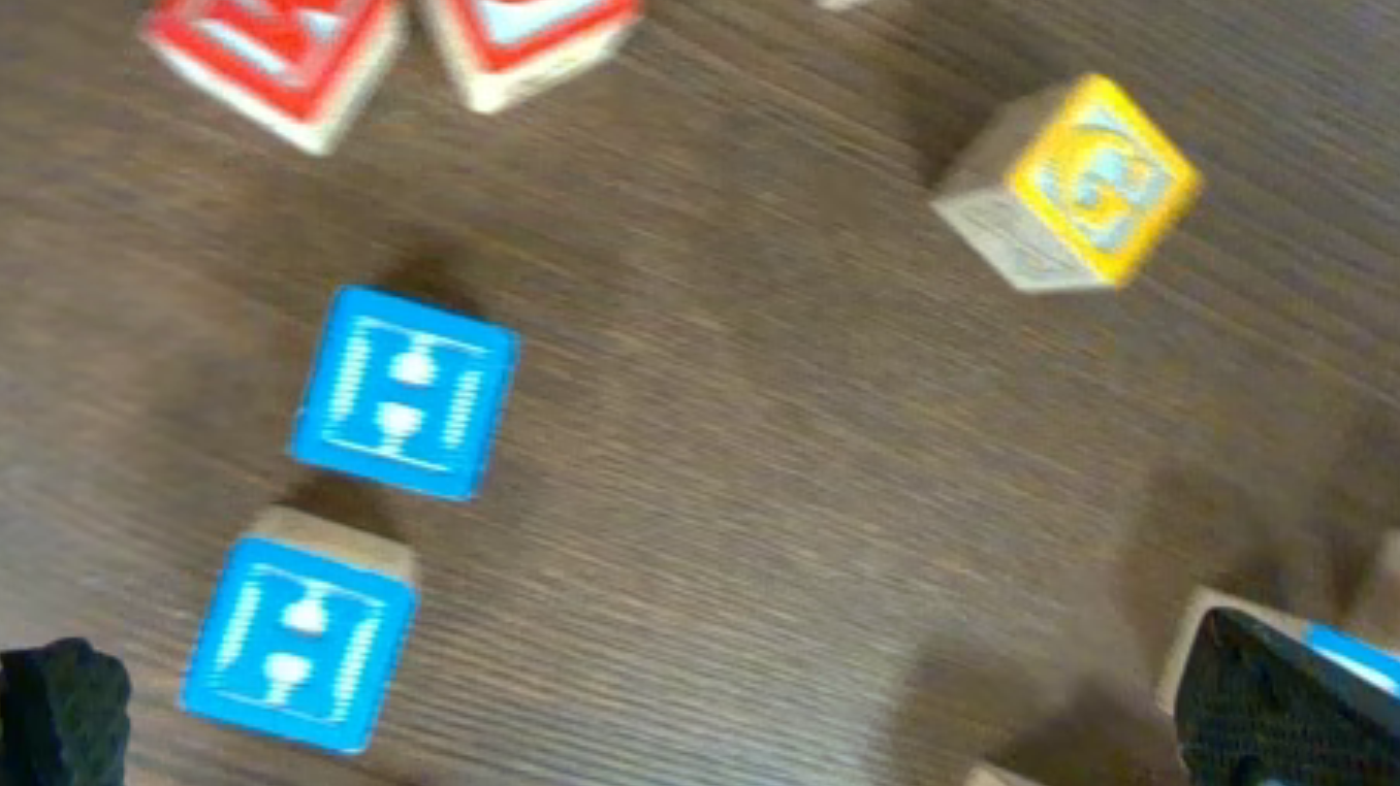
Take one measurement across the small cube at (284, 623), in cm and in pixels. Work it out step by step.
Real size ≈ 3.1 cm
Opposite edges: (214, 600), (396, 661)
Apparent size = √((396 - 214)² + (661 - 600)²) = 192 px
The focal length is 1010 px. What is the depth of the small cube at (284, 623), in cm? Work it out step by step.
Depth = focal length · real size / apparent size = 1010 · 3.1 / 192 = 16.3 cm
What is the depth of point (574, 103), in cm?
20.5
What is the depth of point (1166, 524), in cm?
23.1
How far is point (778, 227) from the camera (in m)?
0.213
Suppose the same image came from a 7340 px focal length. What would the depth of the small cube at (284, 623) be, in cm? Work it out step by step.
Depth = focal length · real size / apparent size = 7340 · 3.1 / 192 = 118.5 cm
